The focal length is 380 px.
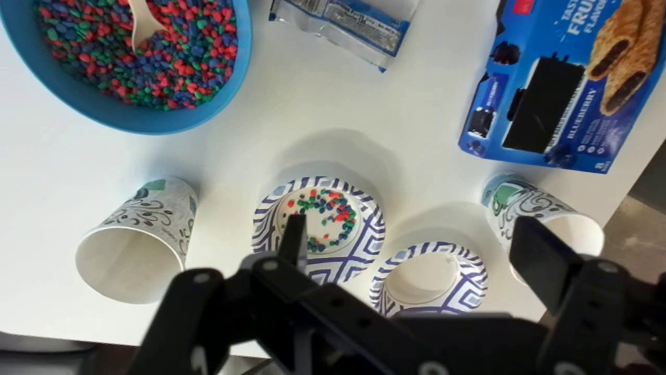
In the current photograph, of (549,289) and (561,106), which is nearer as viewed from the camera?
(549,289)

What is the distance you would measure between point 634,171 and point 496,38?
0.869 ft

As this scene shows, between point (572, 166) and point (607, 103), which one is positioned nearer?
point (607, 103)

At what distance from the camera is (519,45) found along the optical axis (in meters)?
0.335

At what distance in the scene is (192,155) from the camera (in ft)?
1.325

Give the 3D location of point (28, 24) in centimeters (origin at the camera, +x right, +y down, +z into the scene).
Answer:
(-23.1, -12.3, 28.7)

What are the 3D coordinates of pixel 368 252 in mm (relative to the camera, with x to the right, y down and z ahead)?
(38, 75, 448)

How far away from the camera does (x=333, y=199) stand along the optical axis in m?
0.440

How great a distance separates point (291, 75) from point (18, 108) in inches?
10.35

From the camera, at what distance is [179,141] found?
15.55 inches

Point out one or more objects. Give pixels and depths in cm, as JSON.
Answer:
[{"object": "blue bowl", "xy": [151, 119], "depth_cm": 32.9}]

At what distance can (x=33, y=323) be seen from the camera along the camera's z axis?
1.646 feet

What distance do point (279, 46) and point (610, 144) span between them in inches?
13.50

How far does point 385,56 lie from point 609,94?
213 millimetres

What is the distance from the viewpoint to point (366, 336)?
0.080 metres

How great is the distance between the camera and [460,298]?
0.511m

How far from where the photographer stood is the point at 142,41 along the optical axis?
0.323 meters

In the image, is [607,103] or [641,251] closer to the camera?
[607,103]
